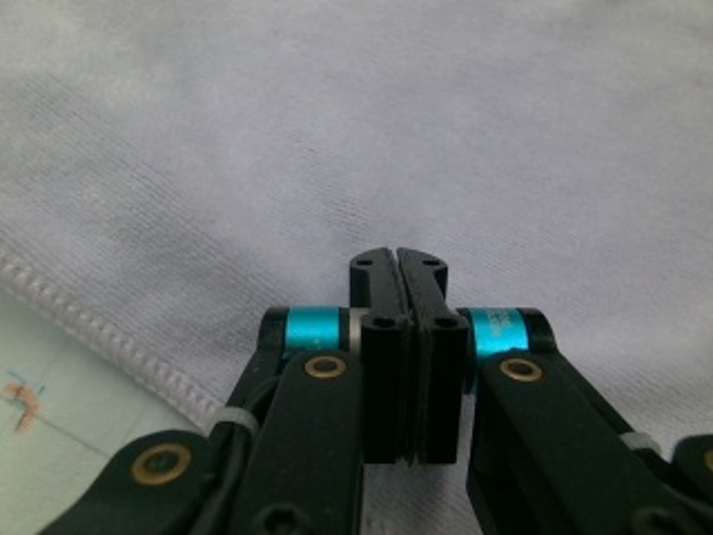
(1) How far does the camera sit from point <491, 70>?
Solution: approx. 15.1 cm
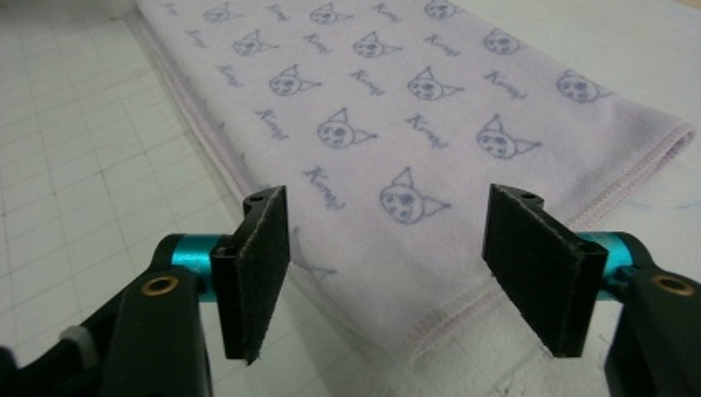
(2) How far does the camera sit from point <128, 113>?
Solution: approx. 22.4 cm
